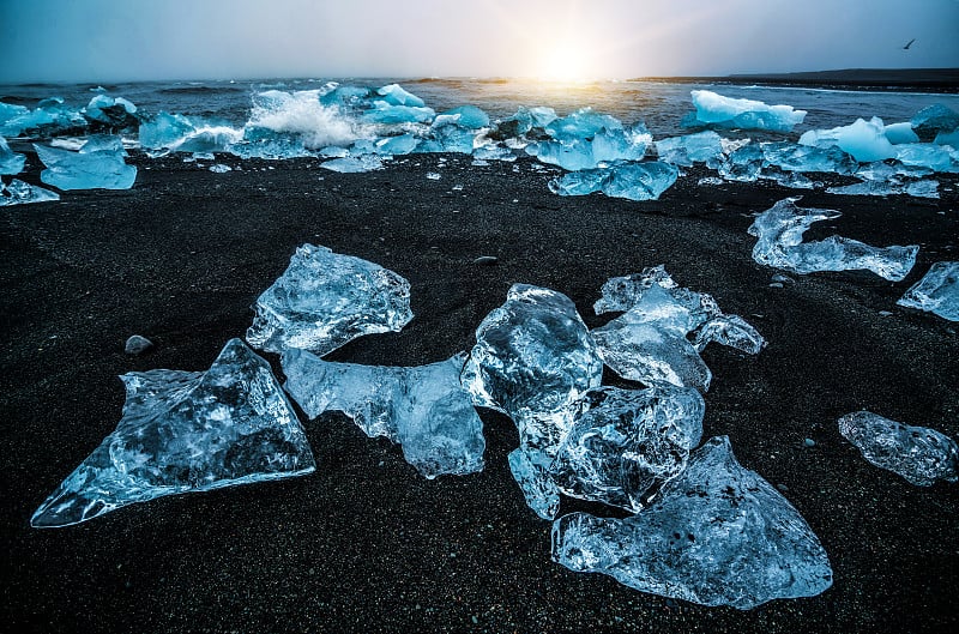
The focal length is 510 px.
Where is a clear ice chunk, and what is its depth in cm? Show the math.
Position in the image: (186, 440)
Opposite edges: (30, 521), (284, 399)
Apparent span = sqrt((284 - 30)^2 + (521 - 399)^2) = 282 px
Actual span ≈ 45.0 cm
Depth = focal length * actual span / apparent span = 510 * 45.0 / 282 = 81.4 cm
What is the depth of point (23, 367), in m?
1.030
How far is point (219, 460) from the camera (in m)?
0.801
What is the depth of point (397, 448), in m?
0.882
